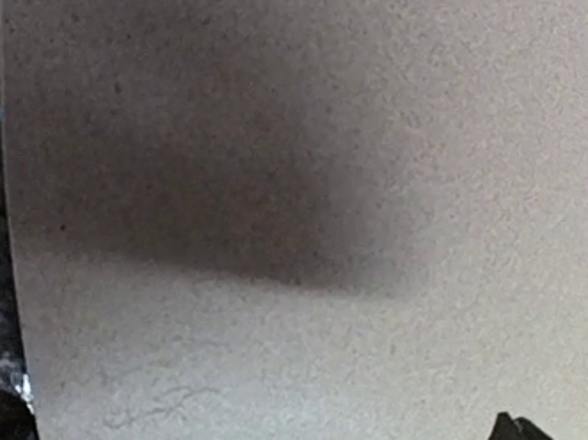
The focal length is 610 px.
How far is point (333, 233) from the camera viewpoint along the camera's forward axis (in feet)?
0.354

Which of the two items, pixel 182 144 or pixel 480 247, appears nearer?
pixel 182 144

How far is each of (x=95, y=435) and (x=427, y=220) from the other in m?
0.074

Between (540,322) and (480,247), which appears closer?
(480,247)

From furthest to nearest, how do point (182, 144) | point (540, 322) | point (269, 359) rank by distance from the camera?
1. point (540, 322)
2. point (269, 359)
3. point (182, 144)

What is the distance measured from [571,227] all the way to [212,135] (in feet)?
0.319

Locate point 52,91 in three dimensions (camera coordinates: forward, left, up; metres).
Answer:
(0.079, 0.034, 0.017)

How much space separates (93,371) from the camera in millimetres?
97

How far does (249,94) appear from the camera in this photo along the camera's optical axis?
9.2 cm

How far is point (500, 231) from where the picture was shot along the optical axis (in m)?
0.129

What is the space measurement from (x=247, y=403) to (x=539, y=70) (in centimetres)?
8.9

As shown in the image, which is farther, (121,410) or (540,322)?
(540,322)

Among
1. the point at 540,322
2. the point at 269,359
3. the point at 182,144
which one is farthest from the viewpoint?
the point at 540,322

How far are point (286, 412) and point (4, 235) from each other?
65mm

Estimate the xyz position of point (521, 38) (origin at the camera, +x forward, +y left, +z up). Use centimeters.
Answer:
(11.3, -4.6, 3.5)

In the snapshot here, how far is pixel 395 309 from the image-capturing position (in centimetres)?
12.2

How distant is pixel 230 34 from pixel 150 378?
0.059m

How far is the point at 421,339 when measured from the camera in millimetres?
129

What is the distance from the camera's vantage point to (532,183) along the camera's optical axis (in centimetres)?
12.9

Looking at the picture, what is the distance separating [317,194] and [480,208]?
4.0 cm

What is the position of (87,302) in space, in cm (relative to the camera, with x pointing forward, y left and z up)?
(9.2, 3.2, -1.4)

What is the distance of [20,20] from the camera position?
0.074 metres

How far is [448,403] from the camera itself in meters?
0.142
